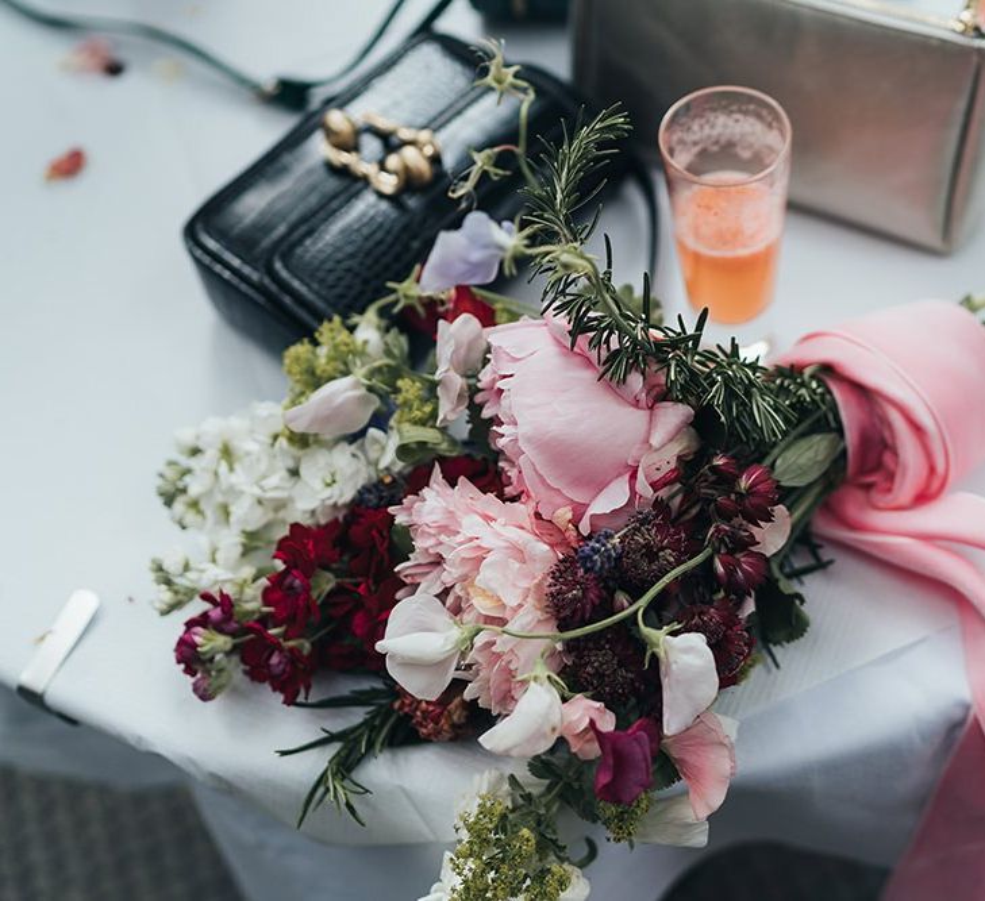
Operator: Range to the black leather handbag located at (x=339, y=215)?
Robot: I'd say 962 mm.
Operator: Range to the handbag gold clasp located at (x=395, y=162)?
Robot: I'd say 964 mm.
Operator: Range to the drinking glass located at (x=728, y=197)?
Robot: I'd say 876 mm.
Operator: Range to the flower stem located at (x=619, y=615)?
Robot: I'd say 702 mm.
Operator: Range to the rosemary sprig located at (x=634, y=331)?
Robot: I'd say 719 mm.
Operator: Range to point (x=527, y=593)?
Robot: I'd say 723 mm.
